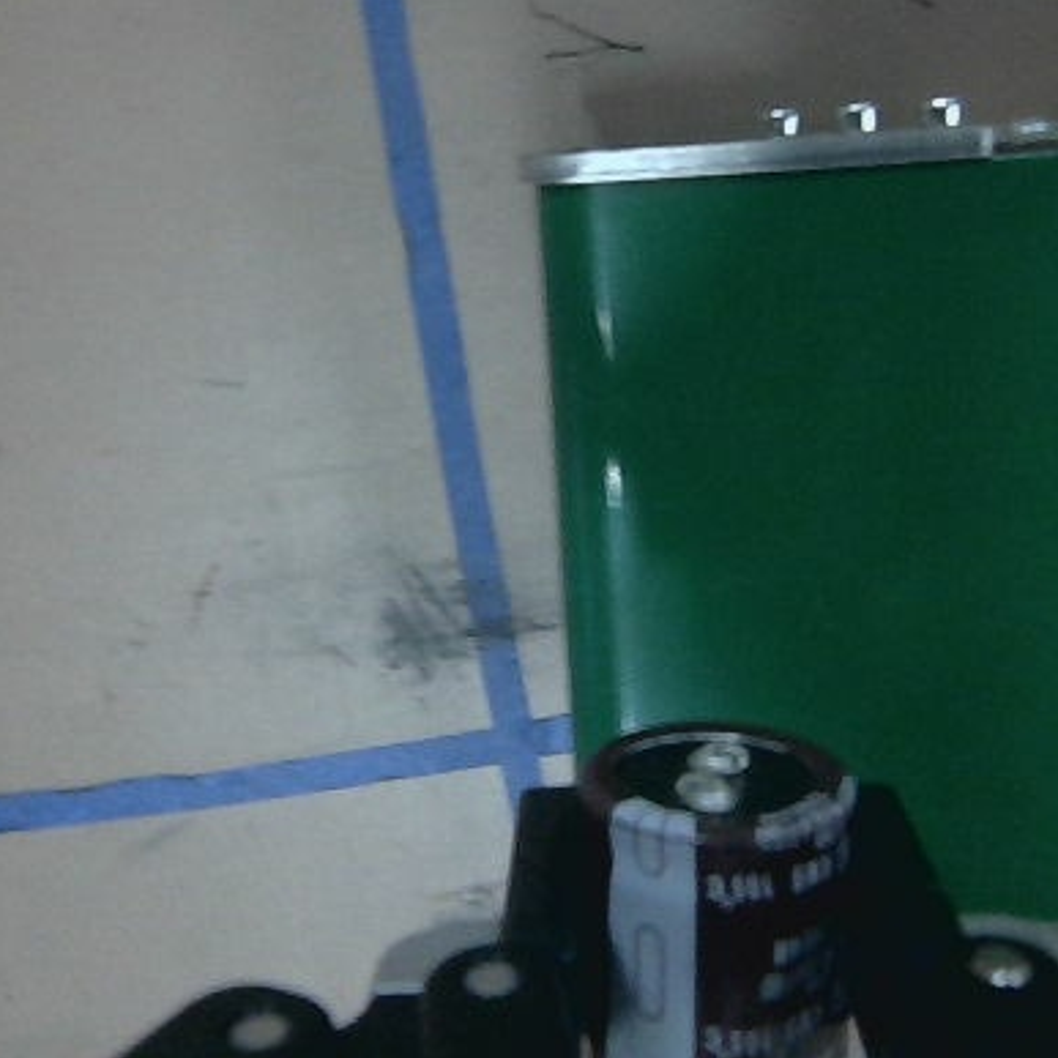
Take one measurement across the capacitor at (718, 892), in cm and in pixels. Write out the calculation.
Real size ≈ 2.5 cm
Edge pixels: (605, 892), (843, 892)
Size in pixels = 843 − 605 = 238 px
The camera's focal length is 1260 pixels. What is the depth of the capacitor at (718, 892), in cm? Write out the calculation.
Distance from the camera = focal length × real size ÷ size in pixels = 1260 × 2.5 ÷ 238 = 13.2 cm
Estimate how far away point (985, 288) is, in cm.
20.7
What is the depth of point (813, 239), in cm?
20.4
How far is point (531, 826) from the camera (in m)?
0.147
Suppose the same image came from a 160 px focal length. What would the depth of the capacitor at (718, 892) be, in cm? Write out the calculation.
Distance from the camera = focal length × real size ÷ size in pixels = 160 × 2.5 ÷ 238 = 1.7 cm
